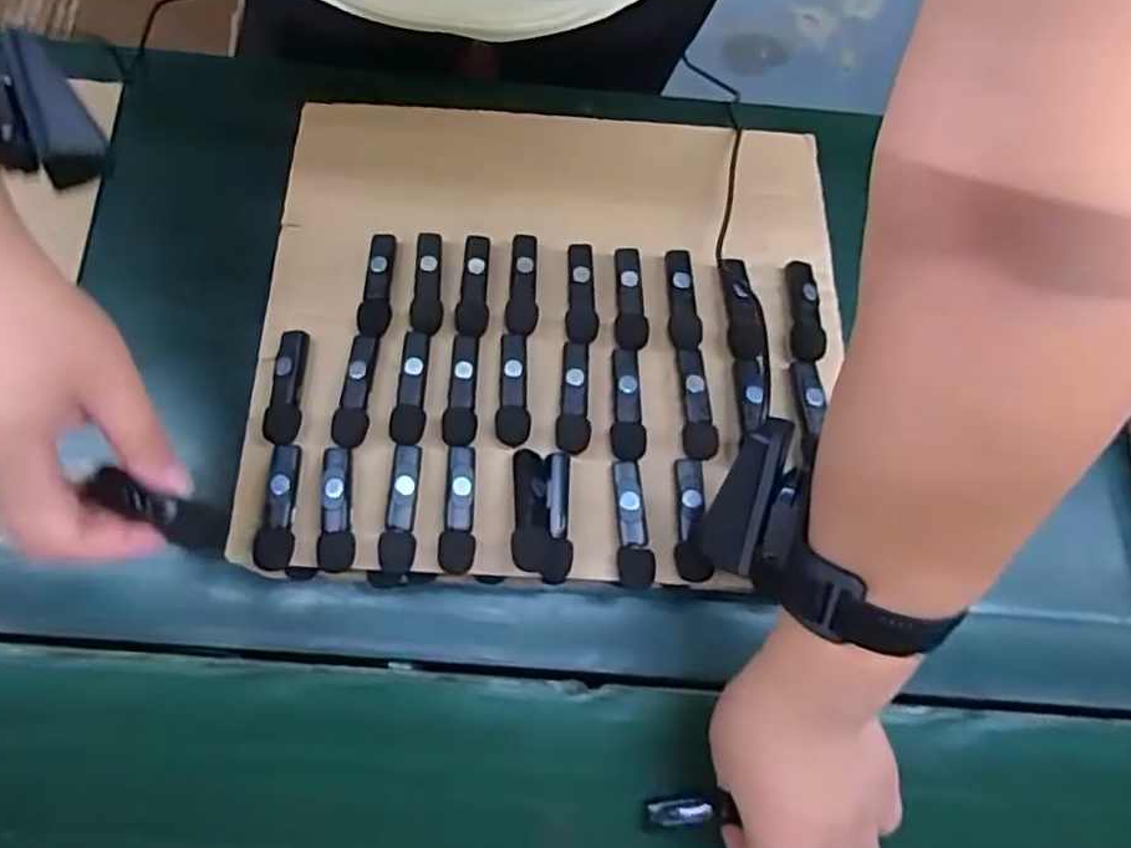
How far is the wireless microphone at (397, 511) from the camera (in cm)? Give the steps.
Edges: (403, 446), (396, 578)
Physical size across the view ≈ 7.1 cm
Size in the image = √((403 − 396)² + (578 − 446)²) = 132 px
Focal length ≈ 740 px
Depth = focal length × physical size ÷ size in the image = 740 × 7.1 ÷ 132 = 39.8 cm
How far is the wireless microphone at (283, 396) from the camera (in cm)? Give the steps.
Edges: (298, 331), (277, 446)
Physical size across the view ≈ 6.7 cm
Size in the image = √((298 − 277)² + (446 − 331)²) = 117 px
Depth = focal length × physical size ÷ size in the image = 740 × 6.7 ÷ 117 = 42.4 cm
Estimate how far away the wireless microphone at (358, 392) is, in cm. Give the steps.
Edges: (363, 335), (347, 448)
Physical size across the view ≈ 6.5 cm
Size in the image = √((363 − 347)² + (448 − 335)²) = 114 px
Depth = focal length × physical size ÷ size in the image = 740 × 6.5 ÷ 114 = 42.2 cm
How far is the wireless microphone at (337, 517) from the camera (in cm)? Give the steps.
Edges: (336, 446), (335, 573)
Physical size across the view ≈ 6.8 cm
Size in the image = √((336 − 335)² + (573 − 446)²) = 127 px
Depth = focal length × physical size ÷ size in the image = 740 × 6.8 ÷ 127 = 39.6 cm
